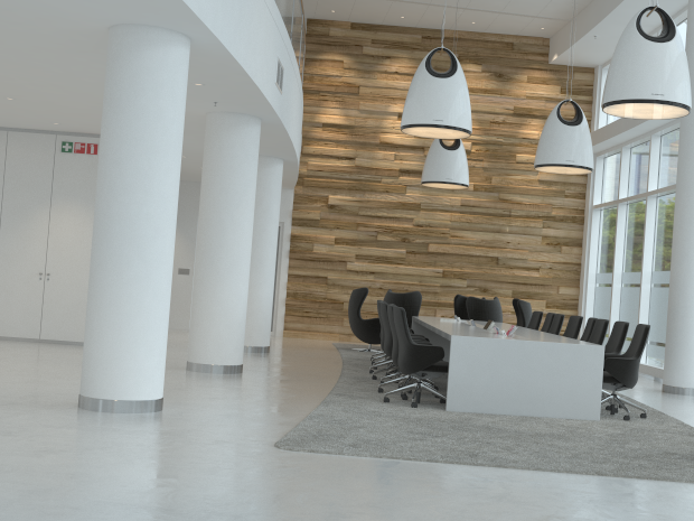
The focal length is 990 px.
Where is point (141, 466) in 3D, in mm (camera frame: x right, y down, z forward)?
(-1187, 1198, 5867)

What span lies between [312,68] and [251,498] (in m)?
16.7

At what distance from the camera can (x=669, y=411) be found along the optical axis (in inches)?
427

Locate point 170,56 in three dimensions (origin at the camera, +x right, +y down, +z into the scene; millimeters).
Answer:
(-1418, -1648, 8193)

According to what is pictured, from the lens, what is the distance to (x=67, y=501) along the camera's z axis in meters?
4.89

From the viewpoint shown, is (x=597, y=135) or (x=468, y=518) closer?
(x=468, y=518)

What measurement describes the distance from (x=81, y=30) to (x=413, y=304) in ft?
29.7

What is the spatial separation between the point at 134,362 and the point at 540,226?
1392 cm

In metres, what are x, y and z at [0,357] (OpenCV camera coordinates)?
(-4.08, 1.15, 12.08)

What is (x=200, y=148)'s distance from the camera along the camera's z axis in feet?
51.0

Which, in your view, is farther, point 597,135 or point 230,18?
point 597,135

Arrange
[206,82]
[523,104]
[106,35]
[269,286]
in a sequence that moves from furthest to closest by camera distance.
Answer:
1. [523,104]
2. [269,286]
3. [206,82]
4. [106,35]

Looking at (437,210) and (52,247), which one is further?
(437,210)

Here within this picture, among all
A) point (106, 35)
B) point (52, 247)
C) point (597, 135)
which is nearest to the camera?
point (106, 35)

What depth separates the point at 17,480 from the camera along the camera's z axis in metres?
5.31

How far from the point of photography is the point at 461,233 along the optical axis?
20774mm

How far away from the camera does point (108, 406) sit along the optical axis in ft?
26.3

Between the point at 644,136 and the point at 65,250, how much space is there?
10088mm

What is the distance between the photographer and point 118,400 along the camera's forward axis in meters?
8.03

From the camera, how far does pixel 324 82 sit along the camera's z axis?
2101 cm

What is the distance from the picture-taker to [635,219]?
18280 millimetres

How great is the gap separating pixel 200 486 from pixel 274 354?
10250 mm

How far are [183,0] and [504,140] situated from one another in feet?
46.7
